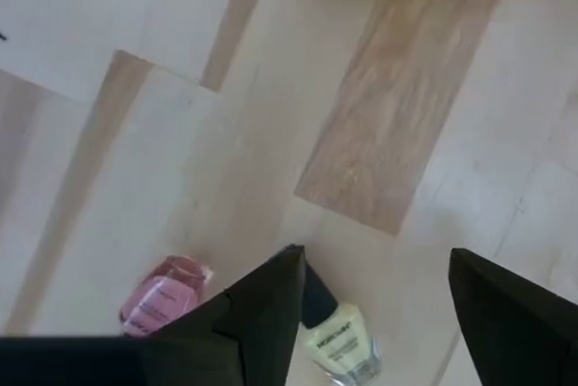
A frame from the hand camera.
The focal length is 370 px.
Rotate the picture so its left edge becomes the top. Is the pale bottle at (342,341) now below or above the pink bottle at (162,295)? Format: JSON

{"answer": "below"}

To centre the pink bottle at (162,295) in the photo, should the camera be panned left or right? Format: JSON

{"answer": "left"}

